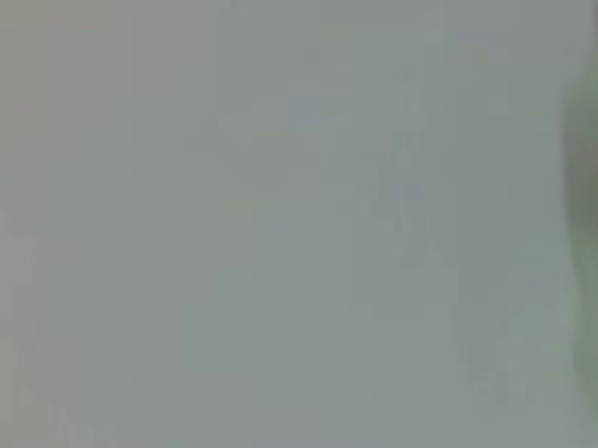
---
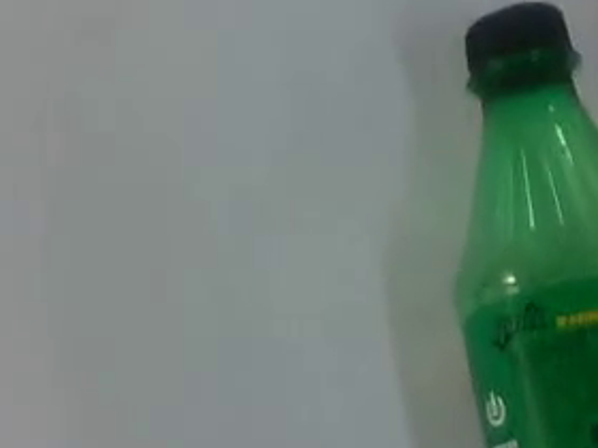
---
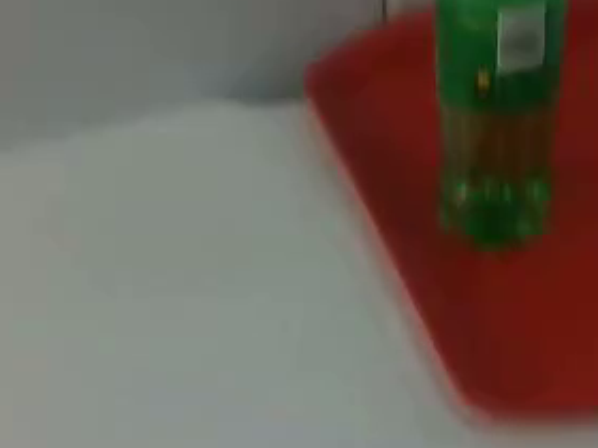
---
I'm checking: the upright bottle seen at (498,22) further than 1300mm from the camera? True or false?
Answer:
False.
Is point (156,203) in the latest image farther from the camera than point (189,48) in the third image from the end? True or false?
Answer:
True.
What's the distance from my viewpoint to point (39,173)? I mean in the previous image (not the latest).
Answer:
382mm.
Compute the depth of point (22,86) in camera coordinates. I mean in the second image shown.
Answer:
391mm.
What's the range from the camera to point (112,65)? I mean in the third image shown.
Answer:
823mm.
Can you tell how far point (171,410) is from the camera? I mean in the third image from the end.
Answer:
488mm.
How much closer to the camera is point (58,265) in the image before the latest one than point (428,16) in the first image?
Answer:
262mm.
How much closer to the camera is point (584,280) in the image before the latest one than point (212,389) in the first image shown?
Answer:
172mm.
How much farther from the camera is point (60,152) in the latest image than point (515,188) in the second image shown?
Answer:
485mm.
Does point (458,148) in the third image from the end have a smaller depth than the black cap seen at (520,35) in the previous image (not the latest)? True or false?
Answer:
False.
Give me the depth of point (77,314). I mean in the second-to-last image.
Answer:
369mm.
